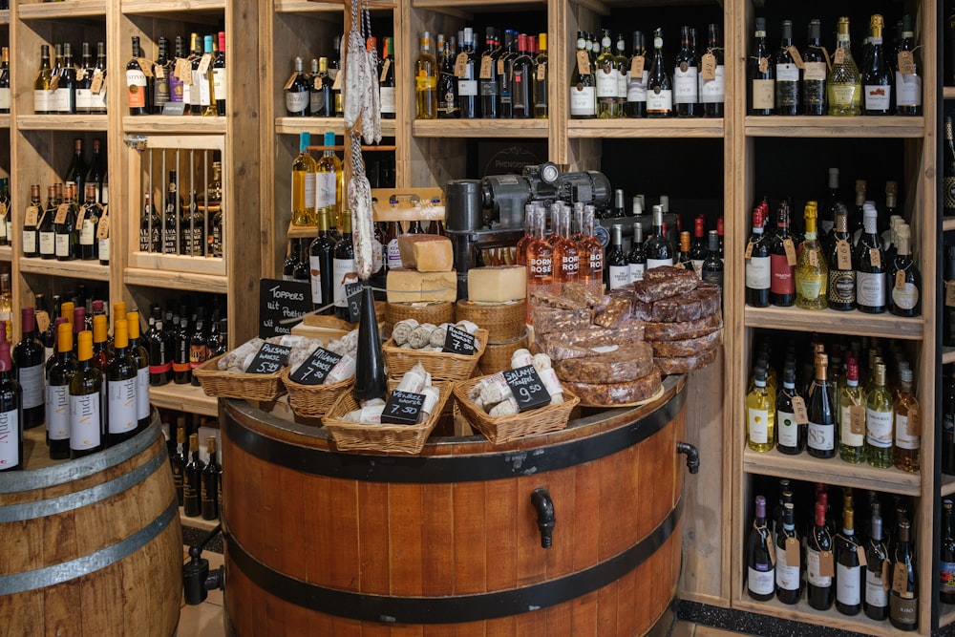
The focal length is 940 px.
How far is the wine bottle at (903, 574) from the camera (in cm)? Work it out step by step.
Edge pixels: (903, 518), (903, 630)
Real size ≈ 34.2 cm
Apparent size = 630 - 518 = 112 px
Distance from the camera = focal length * real size / apparent size = 940 * 34.2 / 112 = 287.0 cm
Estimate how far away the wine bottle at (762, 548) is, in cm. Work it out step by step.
Edge pixels: (761, 495), (760, 601)
Real size ≈ 34.4 cm
Apparent size = sqrt((761 - 760)^2 + (601 - 495)^2) = 106 px
Distance from the camera = focal length * real size / apparent size = 940 * 34.4 / 106 = 305.1 cm
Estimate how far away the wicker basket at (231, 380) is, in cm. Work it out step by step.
Edge pixels: (194, 373), (283, 382)
Real size ≈ 20.0 cm
Apparent size = sqrt((283 - 194)^2 + (382 - 373)^2) = 89 px
Distance from the camera = focal length * real size / apparent size = 940 * 20.0 / 89 = 211.2 cm
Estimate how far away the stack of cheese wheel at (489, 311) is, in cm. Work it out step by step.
Edge pixels: (492, 266), (491, 373)
Real size ≈ 25.5 cm
Apparent size = sqrt((492 - 491)^2 + (373 - 266)^2) = 107 px
Distance from the camera = focal length * real size / apparent size = 940 * 25.5 / 107 = 224.0 cm
